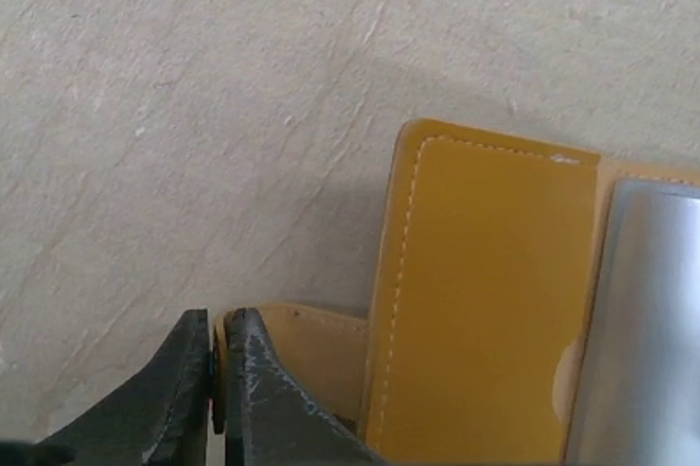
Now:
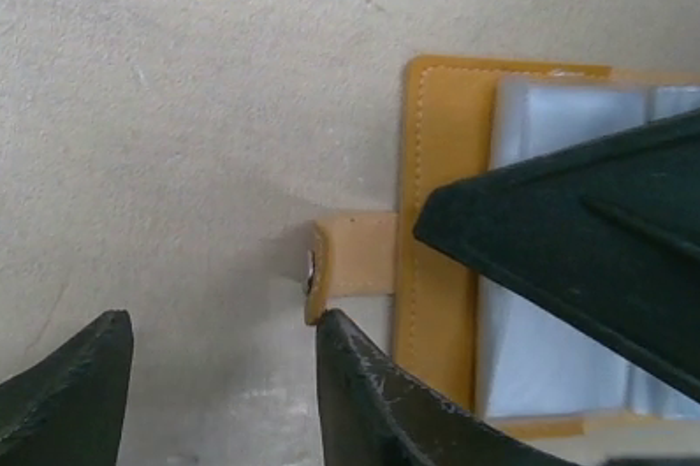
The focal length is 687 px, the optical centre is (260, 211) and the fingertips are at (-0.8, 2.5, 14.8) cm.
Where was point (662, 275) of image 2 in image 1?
out of view
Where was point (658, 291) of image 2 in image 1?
out of view
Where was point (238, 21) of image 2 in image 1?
[616, 69]
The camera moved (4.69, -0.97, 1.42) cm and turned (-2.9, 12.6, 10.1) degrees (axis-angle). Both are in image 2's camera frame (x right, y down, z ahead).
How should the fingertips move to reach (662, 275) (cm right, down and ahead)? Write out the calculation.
In image 1: out of view, so can't triangulate
Depth by eye ≈ 13.1 cm
Right of the camera = (x - centre x) * depth / focal length = (662 - 260) * 13.1 / 687 = 7.7 cm
Down from the camera = (y - centre y) * depth / focal length = (275 - 211) * 13.1 / 687 = 1.2 cm
From the fingertips = (right, down, depth) - fingertips = (7.7, 1.2, 13.1) - (-0.8, 2.5, 14.8) = (8.5, -1.3, -1.7) cm
Would closing now pinch that exact spot? no
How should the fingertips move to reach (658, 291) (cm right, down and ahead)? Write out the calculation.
In image 1: out of view, so can't triangulate
Depth by eye ≈ 13.1 cm
Right of the camera = (x - centre x) * depth / focal length = (658 - 260) * 13.1 / 687 = 7.6 cm
Down from the camera = (y - centre y) * depth / focal length = (291 - 211) * 13.1 / 687 = 1.5 cm
From the fingertips = (right, down, depth) - fingertips = (7.6, 1.5, 13.1) - (-0.8, 2.5, 14.8) = (8.4, -1.0, -1.7) cm
Would closing now pinch that exact spot? no
